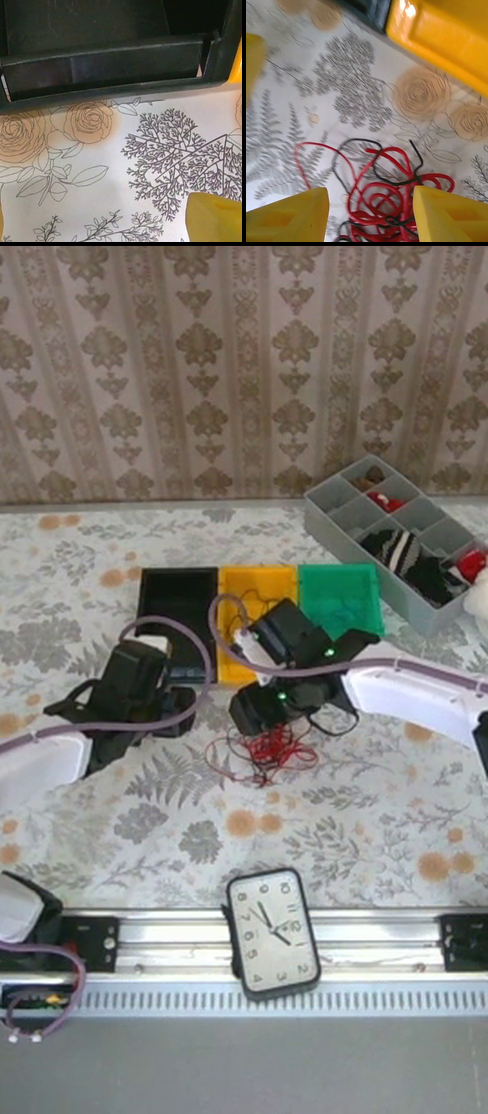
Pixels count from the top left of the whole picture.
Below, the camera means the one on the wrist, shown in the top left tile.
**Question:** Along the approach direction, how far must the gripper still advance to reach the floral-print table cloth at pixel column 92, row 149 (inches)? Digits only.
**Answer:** 2.4

